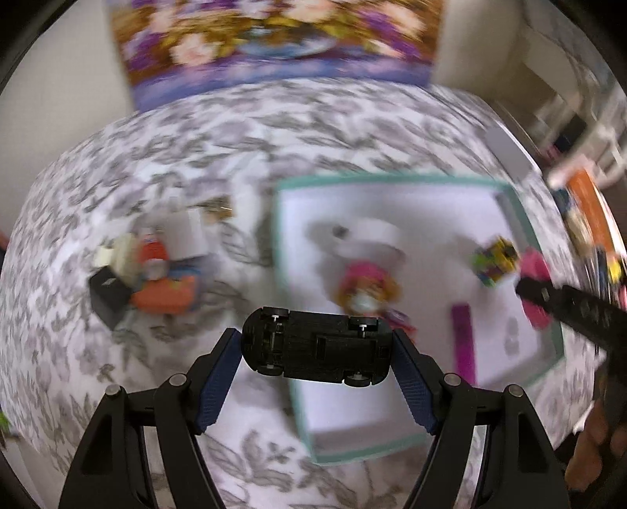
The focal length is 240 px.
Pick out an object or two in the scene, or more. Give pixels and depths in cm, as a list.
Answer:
- upturned black toy car (316, 349): 9.9 cm

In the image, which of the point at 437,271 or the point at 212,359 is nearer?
the point at 212,359

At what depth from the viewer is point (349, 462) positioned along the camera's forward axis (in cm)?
15.0

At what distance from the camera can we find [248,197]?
23.6cm

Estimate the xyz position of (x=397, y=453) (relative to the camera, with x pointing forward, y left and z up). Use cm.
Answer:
(15.2, -7.3, -15.8)

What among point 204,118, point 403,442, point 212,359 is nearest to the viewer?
point 212,359

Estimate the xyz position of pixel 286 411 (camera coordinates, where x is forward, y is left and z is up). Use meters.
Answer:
(0.167, 0.021, -0.113)

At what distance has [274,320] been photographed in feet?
0.35

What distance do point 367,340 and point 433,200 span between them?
204 mm

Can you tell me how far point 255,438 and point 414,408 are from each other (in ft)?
0.48

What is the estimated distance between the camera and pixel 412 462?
147 mm

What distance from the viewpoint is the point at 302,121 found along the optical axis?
0.917ft

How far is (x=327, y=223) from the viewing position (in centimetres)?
22.2

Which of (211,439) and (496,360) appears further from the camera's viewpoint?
(496,360)

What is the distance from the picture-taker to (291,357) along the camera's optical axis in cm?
9.8

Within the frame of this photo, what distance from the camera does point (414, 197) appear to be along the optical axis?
23.6 centimetres

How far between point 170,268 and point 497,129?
491 millimetres

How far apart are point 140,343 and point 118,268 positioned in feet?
0.25
